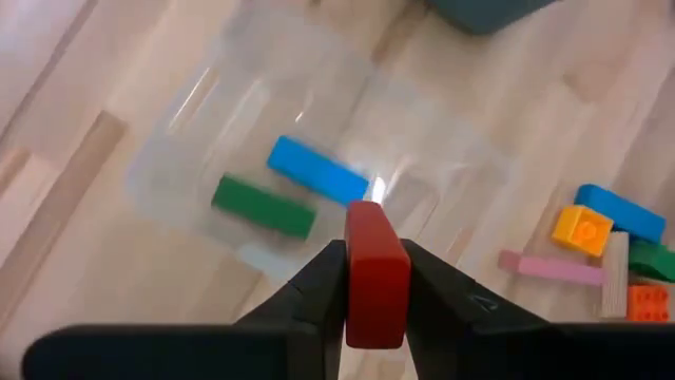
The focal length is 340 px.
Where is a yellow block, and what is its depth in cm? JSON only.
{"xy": [582, 230], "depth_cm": 27.9}
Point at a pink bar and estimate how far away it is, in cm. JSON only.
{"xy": [550, 268], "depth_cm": 28.0}
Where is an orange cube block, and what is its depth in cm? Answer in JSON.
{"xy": [648, 296], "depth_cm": 28.2}
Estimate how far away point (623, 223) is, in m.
0.29
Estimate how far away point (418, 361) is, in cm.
8.5
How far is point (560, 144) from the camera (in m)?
0.30
